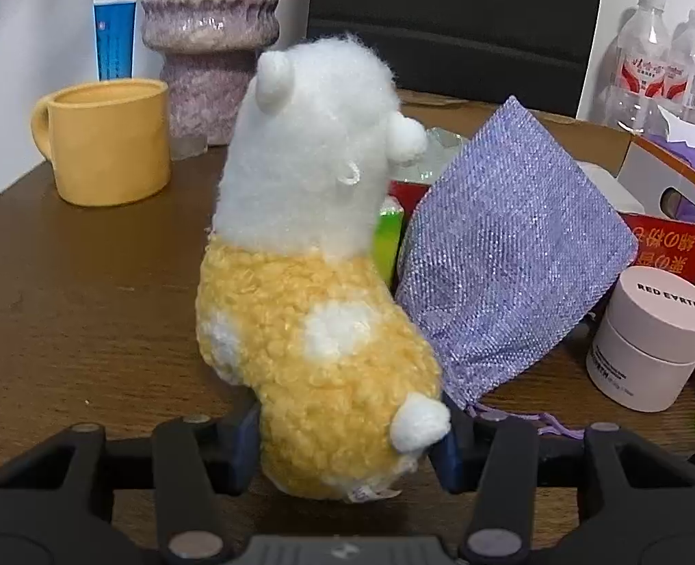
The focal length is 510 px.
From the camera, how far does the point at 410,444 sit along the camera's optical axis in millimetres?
113

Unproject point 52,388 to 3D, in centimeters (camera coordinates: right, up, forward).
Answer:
(-12.8, -4.7, 19.2)

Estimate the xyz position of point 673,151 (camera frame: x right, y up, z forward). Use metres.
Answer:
(0.324, 0.128, 0.422)

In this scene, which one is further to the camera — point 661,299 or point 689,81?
point 689,81

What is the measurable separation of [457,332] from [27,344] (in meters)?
0.20

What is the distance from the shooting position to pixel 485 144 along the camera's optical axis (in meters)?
0.21

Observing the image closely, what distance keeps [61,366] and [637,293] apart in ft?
0.86

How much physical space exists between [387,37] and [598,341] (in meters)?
0.31

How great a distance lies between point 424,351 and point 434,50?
35.1 centimetres

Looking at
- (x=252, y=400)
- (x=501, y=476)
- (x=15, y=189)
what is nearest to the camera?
(x=501, y=476)

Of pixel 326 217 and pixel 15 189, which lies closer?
pixel 326 217

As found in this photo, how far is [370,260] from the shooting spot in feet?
0.49

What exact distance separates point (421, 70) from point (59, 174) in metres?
0.31

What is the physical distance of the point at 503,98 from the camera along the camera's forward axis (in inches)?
16.59

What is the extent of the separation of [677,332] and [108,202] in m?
0.36

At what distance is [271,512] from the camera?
0.525ft

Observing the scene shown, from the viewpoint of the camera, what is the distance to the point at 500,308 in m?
0.21

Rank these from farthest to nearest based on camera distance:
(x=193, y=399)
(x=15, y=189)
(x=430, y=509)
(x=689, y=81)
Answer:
1. (x=689, y=81)
2. (x=15, y=189)
3. (x=193, y=399)
4. (x=430, y=509)

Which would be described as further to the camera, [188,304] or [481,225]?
[188,304]

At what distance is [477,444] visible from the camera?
0.11 meters

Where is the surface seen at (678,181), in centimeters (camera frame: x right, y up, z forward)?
(28.0, 8.4, 36.2)

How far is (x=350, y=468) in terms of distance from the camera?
11.9 cm

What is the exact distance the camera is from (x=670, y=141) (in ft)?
1.43
